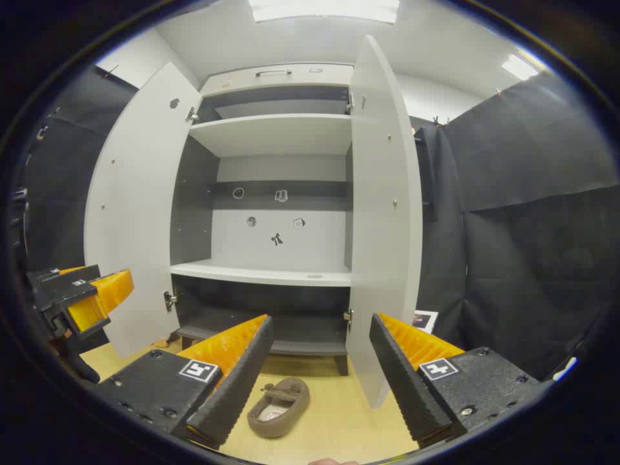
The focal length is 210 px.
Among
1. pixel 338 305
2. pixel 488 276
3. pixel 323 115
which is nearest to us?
pixel 323 115

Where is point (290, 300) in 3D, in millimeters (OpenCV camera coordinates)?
(-69, 266, 675)

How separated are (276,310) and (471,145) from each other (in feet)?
4.518

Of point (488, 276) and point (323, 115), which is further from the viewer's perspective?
point (488, 276)

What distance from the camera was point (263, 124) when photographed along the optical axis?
49.5 cm

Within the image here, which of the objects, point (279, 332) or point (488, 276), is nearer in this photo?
point (279, 332)

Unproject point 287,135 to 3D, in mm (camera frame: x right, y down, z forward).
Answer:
(-70, -336, 570)

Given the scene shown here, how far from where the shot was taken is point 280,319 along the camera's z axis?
23.12 inches

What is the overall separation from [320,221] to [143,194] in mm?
549

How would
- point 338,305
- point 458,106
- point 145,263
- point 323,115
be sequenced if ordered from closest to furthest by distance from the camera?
1. point 145,263
2. point 323,115
3. point 338,305
4. point 458,106

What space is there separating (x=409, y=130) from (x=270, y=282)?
1.300 feet

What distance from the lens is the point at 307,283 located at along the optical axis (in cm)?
42.0

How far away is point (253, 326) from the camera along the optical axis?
125mm

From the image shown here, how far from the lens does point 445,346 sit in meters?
0.078

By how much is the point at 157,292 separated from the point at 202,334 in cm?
17.3

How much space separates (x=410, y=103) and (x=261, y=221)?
4.601ft

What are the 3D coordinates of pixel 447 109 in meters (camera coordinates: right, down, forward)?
(1.052, -1.098, 1.047)

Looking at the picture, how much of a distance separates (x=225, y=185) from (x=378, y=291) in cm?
70.1

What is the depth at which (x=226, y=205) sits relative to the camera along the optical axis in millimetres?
725

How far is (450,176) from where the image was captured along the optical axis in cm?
96.6

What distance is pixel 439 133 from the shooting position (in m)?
1.010

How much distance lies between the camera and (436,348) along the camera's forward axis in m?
0.079
